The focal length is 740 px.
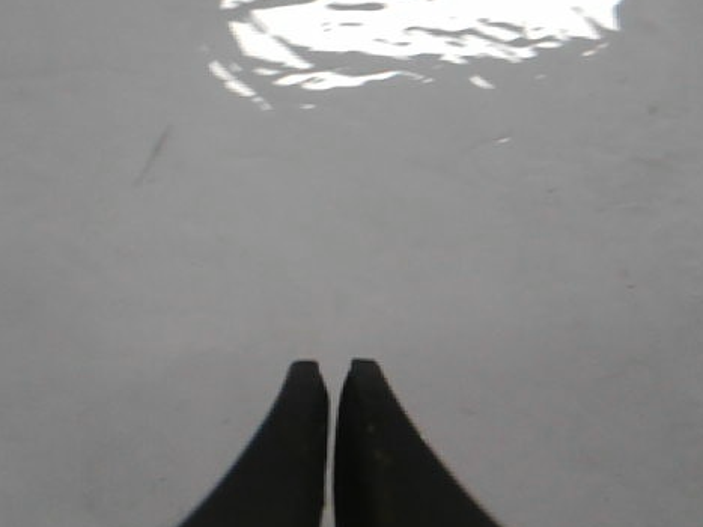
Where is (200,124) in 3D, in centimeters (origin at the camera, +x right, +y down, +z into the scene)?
(-3.8, -3.5, 18.6)

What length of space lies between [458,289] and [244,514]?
11.9 cm

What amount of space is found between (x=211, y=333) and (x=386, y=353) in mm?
42

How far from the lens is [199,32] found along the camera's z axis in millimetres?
190

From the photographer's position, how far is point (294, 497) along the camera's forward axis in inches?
3.07

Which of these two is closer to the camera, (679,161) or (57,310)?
(57,310)

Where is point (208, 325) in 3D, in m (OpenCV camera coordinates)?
(-0.034, 0.015, 0.178)

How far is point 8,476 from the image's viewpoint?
0.554 feet

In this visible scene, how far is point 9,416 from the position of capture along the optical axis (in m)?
0.170

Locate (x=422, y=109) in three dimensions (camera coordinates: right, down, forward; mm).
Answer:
(19, -41, 193)

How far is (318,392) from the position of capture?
102mm

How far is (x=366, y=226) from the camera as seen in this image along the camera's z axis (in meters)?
0.186

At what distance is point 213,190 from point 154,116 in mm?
24

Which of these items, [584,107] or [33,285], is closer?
[33,285]

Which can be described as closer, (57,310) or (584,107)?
(57,310)

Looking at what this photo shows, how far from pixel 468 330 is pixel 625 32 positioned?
9.5 cm

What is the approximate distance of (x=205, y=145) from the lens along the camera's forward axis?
0.607ft

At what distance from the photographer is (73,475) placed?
17.0 cm

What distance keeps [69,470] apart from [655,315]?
145 millimetres

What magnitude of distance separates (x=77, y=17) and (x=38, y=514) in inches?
4.70

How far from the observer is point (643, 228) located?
0.195 meters
